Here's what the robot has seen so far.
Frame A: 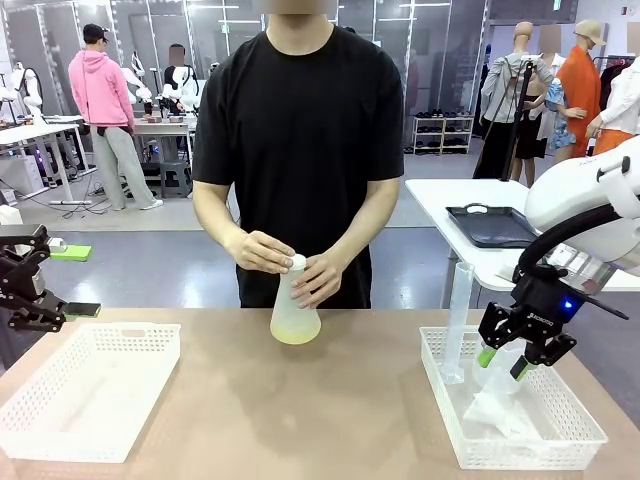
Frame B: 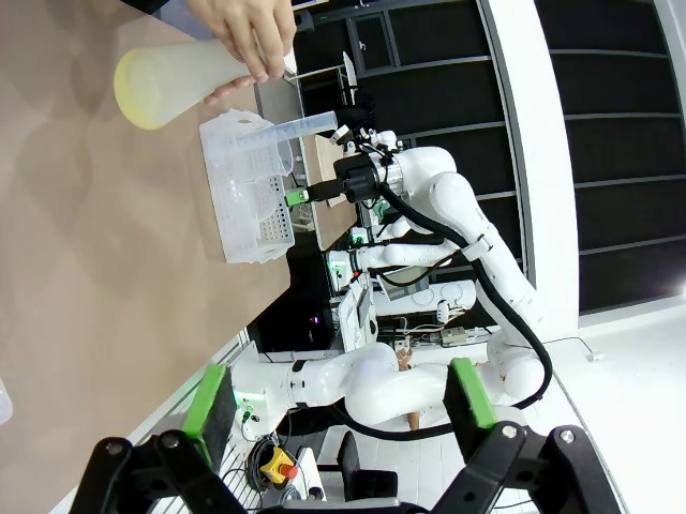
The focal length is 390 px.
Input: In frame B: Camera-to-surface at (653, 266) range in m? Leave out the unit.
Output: 4.18
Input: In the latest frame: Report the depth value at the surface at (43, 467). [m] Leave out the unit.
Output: 0.25
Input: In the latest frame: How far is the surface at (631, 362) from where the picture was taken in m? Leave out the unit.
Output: 3.36
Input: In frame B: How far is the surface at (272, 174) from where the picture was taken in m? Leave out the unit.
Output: 0.83
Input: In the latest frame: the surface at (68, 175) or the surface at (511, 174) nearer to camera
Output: surface at (68, 175)
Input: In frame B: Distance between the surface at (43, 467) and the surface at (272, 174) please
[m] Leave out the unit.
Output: 0.72
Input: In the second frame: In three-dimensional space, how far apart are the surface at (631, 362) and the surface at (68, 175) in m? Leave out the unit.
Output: 4.78
